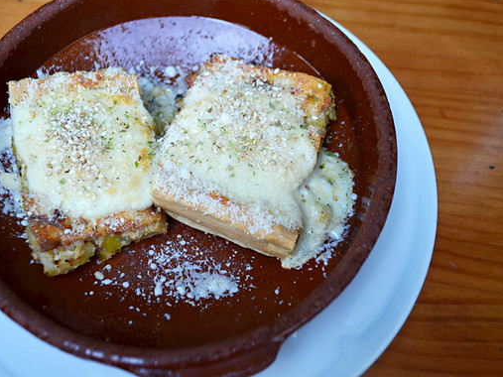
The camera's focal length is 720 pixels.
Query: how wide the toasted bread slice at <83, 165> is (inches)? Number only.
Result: 2.0
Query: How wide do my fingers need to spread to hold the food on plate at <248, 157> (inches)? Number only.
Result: 2.7
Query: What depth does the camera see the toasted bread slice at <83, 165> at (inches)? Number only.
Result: 11.0
